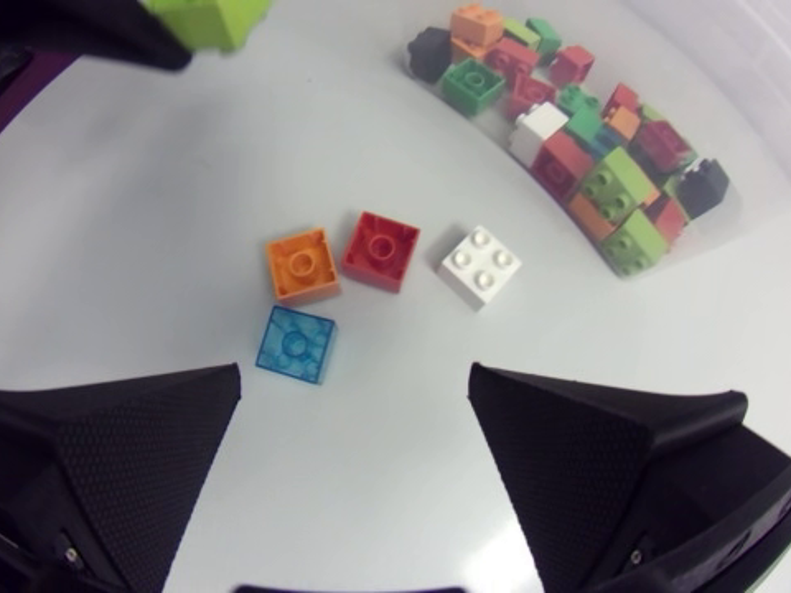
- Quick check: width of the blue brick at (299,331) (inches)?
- 1.3 in
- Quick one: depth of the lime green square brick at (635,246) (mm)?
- 171 mm
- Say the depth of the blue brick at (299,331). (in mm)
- 177 mm
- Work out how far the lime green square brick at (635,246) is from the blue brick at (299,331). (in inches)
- 7.5 in
